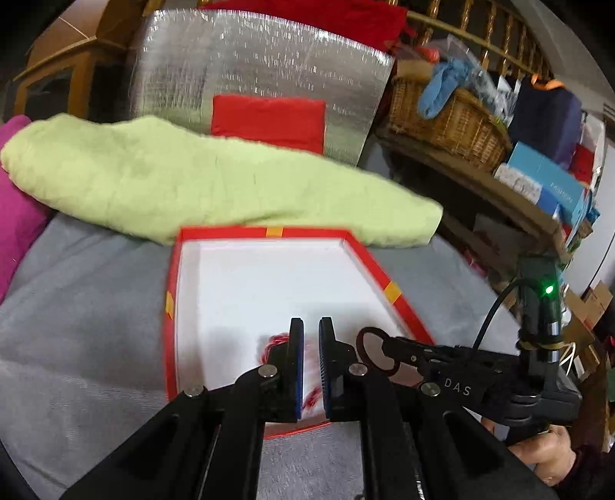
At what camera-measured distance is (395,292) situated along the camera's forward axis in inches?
11.53

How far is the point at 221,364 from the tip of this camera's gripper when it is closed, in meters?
0.104

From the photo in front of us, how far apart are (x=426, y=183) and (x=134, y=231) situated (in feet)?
3.675

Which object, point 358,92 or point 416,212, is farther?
point 358,92

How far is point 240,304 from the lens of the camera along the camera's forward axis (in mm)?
243

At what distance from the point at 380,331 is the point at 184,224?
0.932 feet

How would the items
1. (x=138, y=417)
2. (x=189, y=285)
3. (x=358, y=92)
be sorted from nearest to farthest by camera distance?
(x=138, y=417)
(x=189, y=285)
(x=358, y=92)

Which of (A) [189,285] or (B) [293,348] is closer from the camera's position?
(B) [293,348]

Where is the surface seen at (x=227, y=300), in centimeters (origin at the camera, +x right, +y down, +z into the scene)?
(-8.6, 3.9, 24.3)

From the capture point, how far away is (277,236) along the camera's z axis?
348 mm

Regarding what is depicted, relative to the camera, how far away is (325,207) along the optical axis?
38.9 cm

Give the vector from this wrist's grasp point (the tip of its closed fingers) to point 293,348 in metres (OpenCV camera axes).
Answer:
(-0.005, -0.002, -0.042)

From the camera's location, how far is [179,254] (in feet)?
0.874

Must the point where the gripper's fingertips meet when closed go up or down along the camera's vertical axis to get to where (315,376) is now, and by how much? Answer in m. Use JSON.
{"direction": "down", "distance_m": 0.067}

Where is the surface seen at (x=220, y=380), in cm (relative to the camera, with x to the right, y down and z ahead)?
(-7.3, 9.7, 17.0)

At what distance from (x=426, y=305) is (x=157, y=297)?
1.216 ft

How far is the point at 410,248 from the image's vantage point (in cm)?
49.0

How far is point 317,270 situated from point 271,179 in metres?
0.161

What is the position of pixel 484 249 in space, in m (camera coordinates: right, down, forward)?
(0.622, -0.050, 0.656)

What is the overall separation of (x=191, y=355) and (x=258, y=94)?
0.854m

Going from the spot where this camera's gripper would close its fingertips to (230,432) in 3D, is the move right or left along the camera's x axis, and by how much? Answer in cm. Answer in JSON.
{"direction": "left", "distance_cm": 1.9}

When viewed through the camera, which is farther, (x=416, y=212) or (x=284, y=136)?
(x=284, y=136)

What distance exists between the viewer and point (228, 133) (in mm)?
679

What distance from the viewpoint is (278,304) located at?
0.840 ft

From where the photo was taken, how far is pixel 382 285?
31.5cm

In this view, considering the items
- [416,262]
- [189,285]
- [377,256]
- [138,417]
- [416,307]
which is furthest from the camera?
[416,262]

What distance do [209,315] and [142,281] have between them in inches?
3.99
